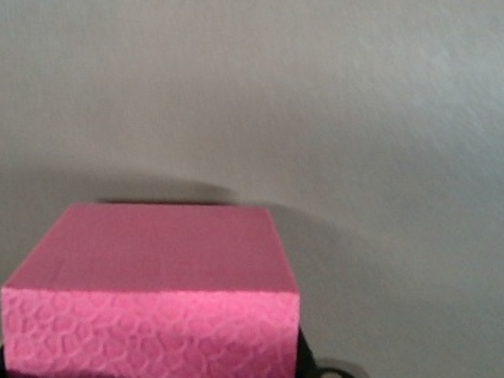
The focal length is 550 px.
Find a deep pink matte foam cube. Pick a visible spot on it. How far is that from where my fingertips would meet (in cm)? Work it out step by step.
Where the fingertips would meet: at (164, 342), depth ≈ 16.4 cm
Deep pink matte foam cube: at (152, 313), depth ≈ 10.8 cm
Forward = object depth − fingertip depth = 10.8 − 16.4 = -5.6 cm
Right of the fingertips ≈ 0.1 cm
Down from the fingertips ≈ -2.7 cm
Distance = √(forward² + right² + down²) = √((-5.6)² + 0.1² + (-2.7)²) = 6.2 cm
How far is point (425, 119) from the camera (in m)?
0.179
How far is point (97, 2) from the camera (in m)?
0.172
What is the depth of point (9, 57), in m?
0.174
